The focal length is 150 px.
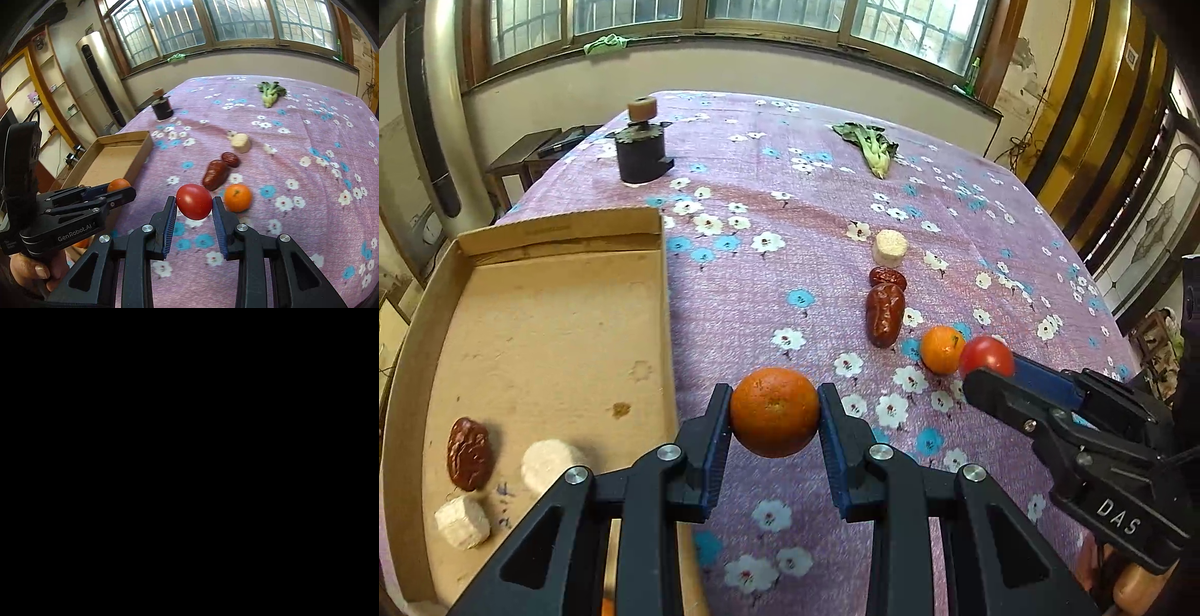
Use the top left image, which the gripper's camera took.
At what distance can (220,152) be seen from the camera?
0.259m

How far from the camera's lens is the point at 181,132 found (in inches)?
13.37

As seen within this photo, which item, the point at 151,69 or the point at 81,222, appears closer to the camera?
the point at 81,222

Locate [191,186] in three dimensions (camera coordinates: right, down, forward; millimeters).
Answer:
(-1, 19, 119)

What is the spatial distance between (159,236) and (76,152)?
2.051 meters

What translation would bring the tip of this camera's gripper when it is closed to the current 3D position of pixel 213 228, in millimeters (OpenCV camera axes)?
(24, 45, 41)

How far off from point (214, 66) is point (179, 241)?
4.578 feet

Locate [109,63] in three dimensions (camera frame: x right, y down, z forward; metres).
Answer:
(-1.086, -1.298, 1.334)

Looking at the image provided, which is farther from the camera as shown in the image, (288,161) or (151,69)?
(151,69)

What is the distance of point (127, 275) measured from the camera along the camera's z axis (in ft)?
0.141

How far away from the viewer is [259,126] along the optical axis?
0.918 feet

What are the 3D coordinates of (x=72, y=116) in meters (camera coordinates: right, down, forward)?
(-1.613, -0.621, 1.378)

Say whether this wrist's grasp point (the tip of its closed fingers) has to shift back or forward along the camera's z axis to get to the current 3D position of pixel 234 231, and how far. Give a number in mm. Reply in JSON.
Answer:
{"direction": "back", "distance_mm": 53}

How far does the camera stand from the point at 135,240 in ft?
0.218

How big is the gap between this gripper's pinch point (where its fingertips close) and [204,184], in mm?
77

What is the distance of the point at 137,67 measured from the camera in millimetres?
1611

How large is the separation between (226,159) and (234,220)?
147 millimetres

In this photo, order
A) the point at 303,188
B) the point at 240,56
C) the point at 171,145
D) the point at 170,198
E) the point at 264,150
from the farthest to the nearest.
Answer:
the point at 240,56, the point at 171,145, the point at 264,150, the point at 303,188, the point at 170,198

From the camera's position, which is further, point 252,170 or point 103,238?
point 252,170

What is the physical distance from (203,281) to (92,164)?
0.396m

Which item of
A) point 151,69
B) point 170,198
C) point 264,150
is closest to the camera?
point 170,198

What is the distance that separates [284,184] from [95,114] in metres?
2.345

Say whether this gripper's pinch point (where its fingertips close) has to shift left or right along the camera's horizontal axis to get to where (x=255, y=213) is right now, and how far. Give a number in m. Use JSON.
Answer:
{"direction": "right", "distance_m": 0.079}

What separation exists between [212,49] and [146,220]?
138.8 cm

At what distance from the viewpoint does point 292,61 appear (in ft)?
2.415

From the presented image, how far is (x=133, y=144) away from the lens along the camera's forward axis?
352 mm

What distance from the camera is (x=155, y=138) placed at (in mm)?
355
